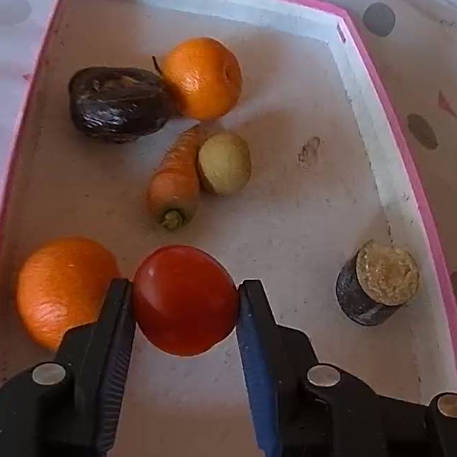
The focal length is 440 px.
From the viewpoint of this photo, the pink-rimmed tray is 19.7 cm away.
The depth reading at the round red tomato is 10.3 cm.
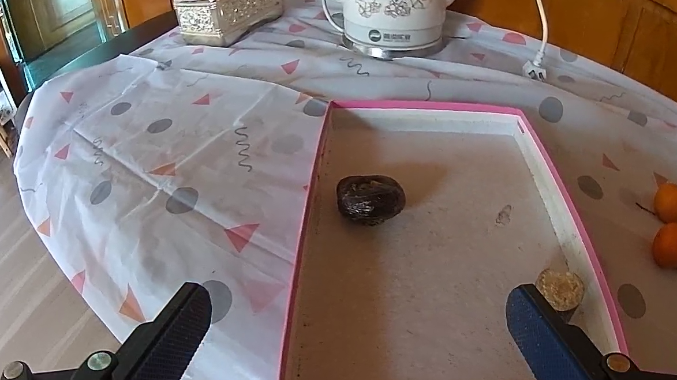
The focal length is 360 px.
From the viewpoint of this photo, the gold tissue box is 49.0 cm away.
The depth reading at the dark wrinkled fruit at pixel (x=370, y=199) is 22.8 cm.
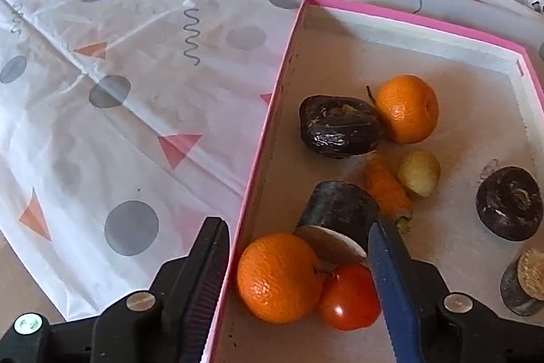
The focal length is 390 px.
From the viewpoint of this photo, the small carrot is 19.4 cm away.
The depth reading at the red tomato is 15.0 cm.
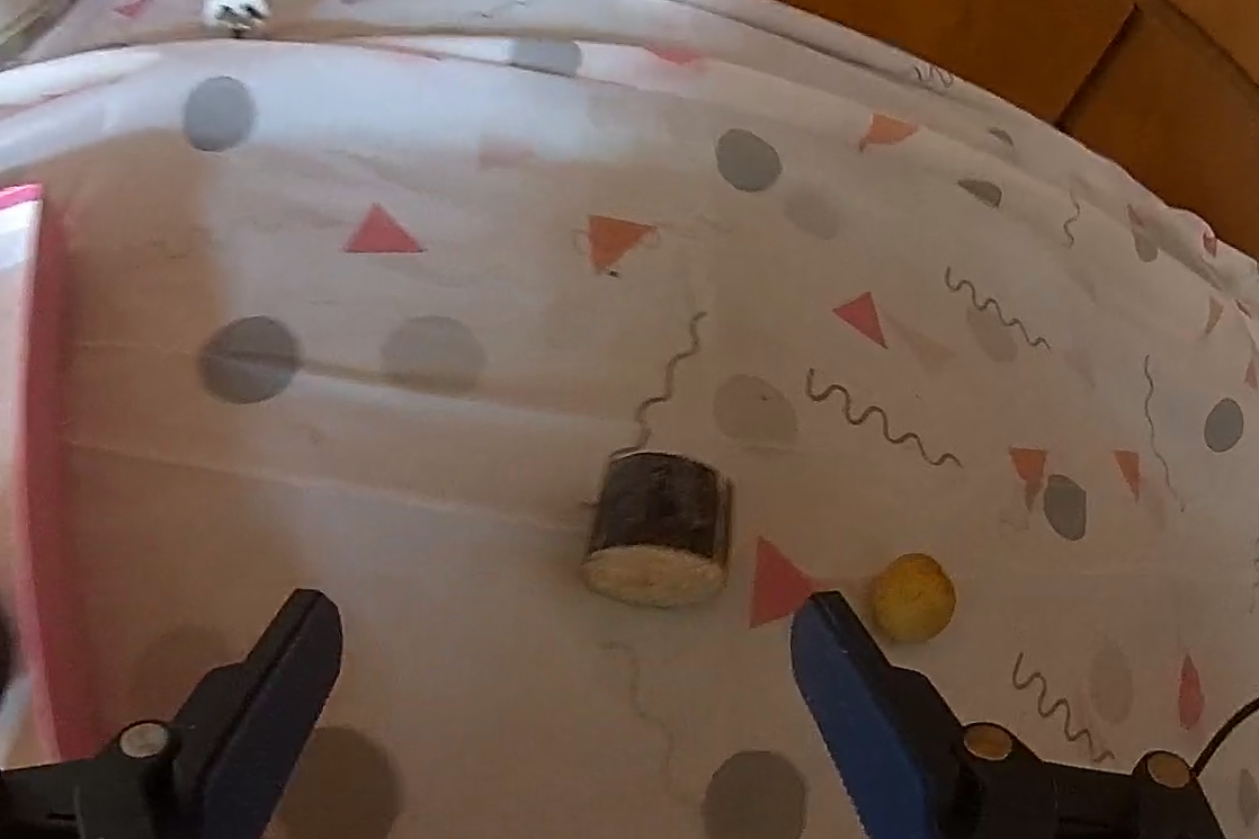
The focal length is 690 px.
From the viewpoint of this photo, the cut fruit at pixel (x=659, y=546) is 15.3 cm away.
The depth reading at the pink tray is 15.0 cm.
